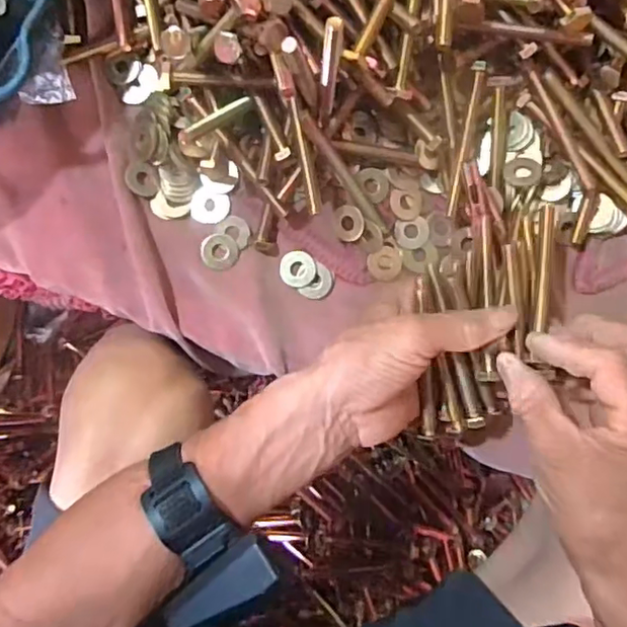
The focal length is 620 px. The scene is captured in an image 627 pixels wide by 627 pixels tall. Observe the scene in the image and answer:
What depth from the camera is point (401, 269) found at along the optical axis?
1.409 ft

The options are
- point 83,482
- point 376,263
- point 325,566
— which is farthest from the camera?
point 325,566

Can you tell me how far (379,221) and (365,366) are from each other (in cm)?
11.3

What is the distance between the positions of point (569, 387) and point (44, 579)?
0.324m

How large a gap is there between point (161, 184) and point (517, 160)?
0.244m

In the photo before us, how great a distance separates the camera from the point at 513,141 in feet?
1.382

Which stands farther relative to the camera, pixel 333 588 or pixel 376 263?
pixel 333 588

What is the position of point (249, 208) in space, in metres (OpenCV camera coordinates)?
(-0.044, -0.073, 0.419)

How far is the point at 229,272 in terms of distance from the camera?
420 mm

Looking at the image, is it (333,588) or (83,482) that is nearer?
(83,482)

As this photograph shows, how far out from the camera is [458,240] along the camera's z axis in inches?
16.99

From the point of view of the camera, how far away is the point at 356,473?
71.6 cm

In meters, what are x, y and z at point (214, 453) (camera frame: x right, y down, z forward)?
(-0.057, 0.079, 0.356)

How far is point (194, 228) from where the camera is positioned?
419mm

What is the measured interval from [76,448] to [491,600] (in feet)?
1.275

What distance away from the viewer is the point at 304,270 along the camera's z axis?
42.1cm

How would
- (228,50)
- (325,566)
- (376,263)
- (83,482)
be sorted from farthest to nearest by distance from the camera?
(325,566) → (376,263) → (83,482) → (228,50)

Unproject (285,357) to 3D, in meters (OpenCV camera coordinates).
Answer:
(-0.020, 0.029, 0.426)

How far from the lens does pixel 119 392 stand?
15.03 inches

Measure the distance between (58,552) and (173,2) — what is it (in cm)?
34.3

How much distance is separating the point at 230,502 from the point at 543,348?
0.197m

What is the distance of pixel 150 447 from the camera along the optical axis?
15.27 inches
